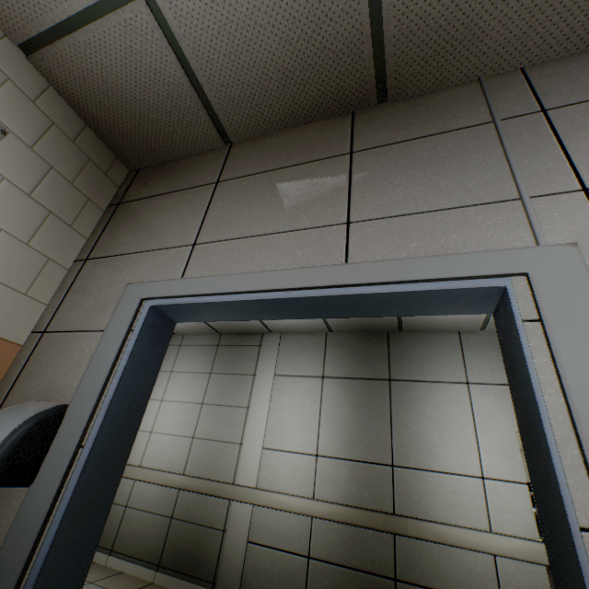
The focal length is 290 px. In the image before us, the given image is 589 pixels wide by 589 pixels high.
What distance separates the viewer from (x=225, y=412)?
14.6 ft

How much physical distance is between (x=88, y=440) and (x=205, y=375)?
3.89 m

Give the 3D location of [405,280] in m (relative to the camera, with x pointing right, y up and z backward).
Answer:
(0.39, 0.05, -1.04)

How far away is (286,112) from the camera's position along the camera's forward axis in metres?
1.76

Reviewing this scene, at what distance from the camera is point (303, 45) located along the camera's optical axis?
4.82ft

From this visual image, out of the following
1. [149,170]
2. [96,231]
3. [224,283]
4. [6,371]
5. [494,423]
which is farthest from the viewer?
[494,423]

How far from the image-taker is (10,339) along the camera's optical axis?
5.08 ft

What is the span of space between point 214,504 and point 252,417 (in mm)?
1144

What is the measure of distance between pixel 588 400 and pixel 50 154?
105 inches

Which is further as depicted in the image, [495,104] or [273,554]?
[273,554]

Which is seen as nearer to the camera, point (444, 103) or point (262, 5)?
point (262, 5)

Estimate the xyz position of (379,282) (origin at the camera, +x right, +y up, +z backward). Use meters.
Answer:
(0.31, 0.05, -1.07)

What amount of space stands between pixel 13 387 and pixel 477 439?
4.10 metres

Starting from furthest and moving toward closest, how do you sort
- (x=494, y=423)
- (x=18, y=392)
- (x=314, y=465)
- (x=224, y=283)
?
(x=314, y=465) > (x=494, y=423) > (x=18, y=392) > (x=224, y=283)

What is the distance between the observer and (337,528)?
333cm

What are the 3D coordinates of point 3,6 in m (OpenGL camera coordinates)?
(-1.47, 1.45, -1.49)

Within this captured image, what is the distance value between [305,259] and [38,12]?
187 cm

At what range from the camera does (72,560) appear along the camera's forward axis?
3.43 ft

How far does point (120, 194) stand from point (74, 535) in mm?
1986

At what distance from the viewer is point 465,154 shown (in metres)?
1.27

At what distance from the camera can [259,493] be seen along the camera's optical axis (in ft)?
12.2

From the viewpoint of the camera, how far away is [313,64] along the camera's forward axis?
153cm

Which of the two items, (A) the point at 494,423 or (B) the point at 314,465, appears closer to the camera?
(A) the point at 494,423
